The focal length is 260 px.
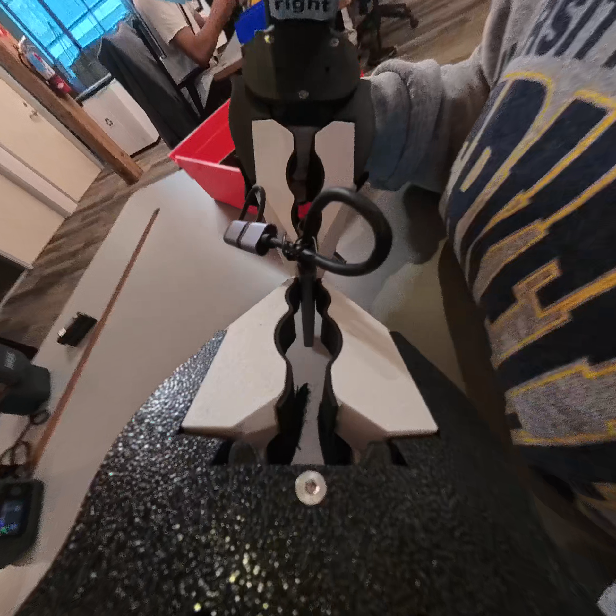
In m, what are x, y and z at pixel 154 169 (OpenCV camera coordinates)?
(-1.865, -1.685, 3.146)

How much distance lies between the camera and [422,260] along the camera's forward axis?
0.909 ft

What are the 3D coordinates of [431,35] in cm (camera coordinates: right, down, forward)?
(102.3, -225.3, 213.8)

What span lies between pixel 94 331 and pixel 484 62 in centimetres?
63.9

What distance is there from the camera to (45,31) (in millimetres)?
3625

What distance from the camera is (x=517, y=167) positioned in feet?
0.437

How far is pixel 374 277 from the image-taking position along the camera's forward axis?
0.290 metres

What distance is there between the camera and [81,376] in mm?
408

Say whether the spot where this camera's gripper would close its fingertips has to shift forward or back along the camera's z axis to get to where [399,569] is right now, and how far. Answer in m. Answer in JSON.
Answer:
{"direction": "back", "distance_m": 0.112}

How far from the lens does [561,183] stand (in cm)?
11.1

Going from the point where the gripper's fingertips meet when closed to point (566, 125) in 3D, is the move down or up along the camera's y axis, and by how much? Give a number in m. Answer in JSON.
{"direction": "up", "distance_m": 0.064}

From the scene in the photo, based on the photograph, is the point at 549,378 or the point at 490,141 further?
the point at 490,141

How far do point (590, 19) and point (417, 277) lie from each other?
18.4cm

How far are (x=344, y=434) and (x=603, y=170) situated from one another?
0.443 ft

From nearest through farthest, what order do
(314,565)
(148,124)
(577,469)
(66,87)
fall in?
(314,565) → (577,469) → (66,87) → (148,124)

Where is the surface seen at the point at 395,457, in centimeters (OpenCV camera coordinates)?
(2.1, 3.5, 6.0)

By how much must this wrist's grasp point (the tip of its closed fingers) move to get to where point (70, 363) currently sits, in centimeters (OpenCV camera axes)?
(-40.3, 11.0, 28.6)

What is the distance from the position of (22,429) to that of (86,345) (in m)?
0.143

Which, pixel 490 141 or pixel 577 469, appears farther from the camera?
pixel 490 141

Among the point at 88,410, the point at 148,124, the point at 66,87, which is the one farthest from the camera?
the point at 148,124

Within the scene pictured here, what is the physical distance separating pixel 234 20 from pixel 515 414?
232.5cm

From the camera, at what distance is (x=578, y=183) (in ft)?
0.342

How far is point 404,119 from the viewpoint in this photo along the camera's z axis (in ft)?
0.762

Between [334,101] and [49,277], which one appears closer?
[334,101]

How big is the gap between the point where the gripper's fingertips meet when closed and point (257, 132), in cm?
9.6

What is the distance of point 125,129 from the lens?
3578mm

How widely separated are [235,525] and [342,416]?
3.4 centimetres
